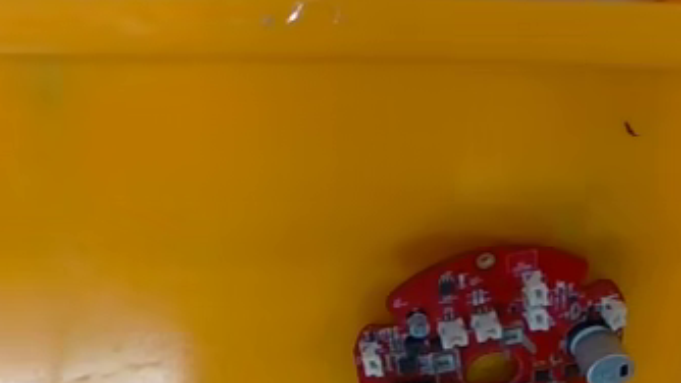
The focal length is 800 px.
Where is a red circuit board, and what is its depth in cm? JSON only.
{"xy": [453, 326], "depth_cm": 26.1}
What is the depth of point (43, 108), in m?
0.242
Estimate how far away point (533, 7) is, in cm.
17.2
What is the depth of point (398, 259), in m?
0.268
